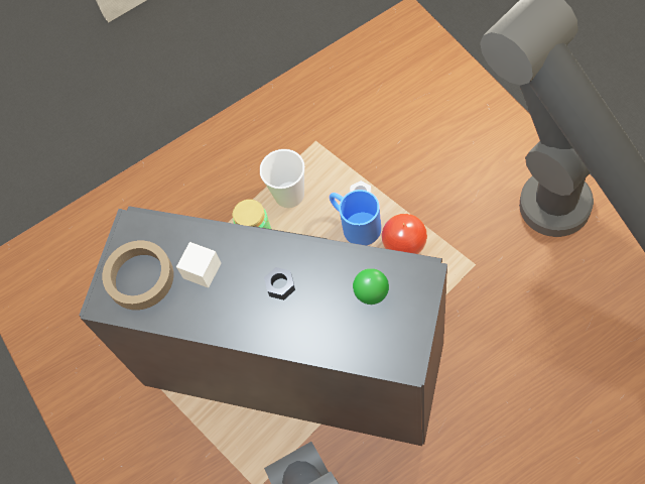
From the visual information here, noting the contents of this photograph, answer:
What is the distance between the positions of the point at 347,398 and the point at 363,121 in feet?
2.149

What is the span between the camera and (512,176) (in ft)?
5.518

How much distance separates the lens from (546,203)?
157.6cm

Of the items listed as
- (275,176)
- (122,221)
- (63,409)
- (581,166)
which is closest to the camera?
(122,221)

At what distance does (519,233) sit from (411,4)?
579mm

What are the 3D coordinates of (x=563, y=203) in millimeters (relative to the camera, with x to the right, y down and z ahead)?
(418, -67, 1556)

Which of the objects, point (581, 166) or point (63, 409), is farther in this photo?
point (63, 409)

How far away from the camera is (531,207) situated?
161.1 centimetres

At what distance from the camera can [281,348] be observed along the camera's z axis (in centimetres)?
122.5

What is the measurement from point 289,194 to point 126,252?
42.7cm

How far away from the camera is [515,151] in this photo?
170.5 cm

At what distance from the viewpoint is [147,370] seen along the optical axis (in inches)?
57.64

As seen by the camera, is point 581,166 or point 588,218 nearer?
point 581,166

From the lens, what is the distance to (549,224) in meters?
1.592

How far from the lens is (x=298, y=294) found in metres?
1.258

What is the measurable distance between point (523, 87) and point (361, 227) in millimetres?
383

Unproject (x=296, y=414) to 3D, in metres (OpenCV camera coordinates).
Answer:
(-0.043, 0.291, 1.491)

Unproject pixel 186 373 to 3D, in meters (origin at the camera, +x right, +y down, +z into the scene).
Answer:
(-0.218, 0.212, 1.418)

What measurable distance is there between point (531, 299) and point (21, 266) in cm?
96.5

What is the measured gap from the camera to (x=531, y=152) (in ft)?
4.779

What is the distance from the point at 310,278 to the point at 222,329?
0.476 feet

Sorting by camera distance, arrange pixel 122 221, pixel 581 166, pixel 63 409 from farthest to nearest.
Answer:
pixel 63 409 > pixel 581 166 > pixel 122 221
